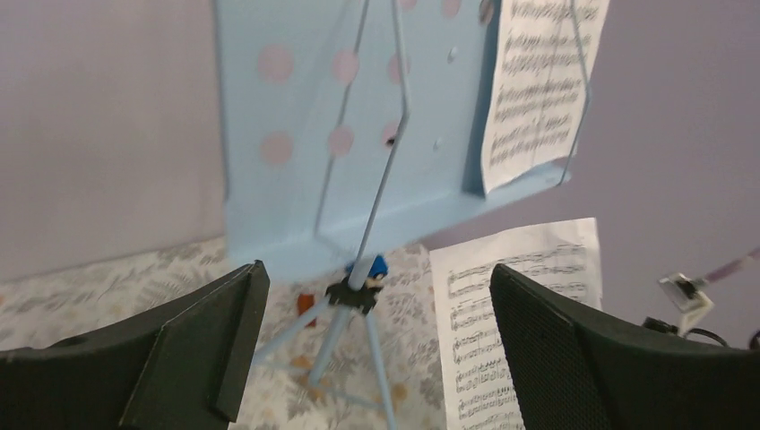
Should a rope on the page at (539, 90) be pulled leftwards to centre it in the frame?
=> Yes
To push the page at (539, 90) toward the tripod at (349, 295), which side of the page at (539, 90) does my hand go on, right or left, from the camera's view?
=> Right
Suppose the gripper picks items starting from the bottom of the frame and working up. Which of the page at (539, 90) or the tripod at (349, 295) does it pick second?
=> The page
